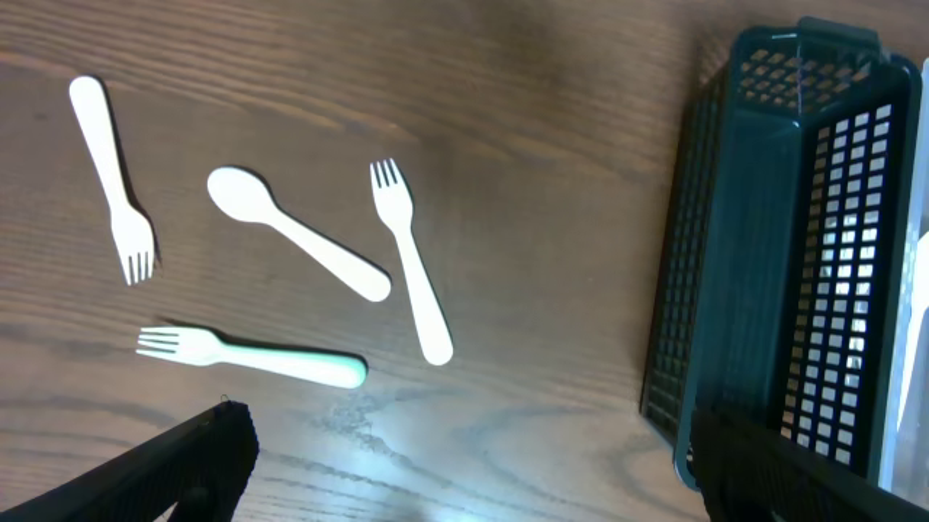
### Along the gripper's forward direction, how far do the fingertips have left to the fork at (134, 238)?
Looks like 24.6 cm.

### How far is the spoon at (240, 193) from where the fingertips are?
Distance is 31.9 cm.

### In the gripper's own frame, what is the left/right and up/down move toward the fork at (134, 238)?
It's 24.6 cm to the left and 6.4 cm down in the gripper's frame.

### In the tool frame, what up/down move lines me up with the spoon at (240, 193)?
Move 3.7 cm down.

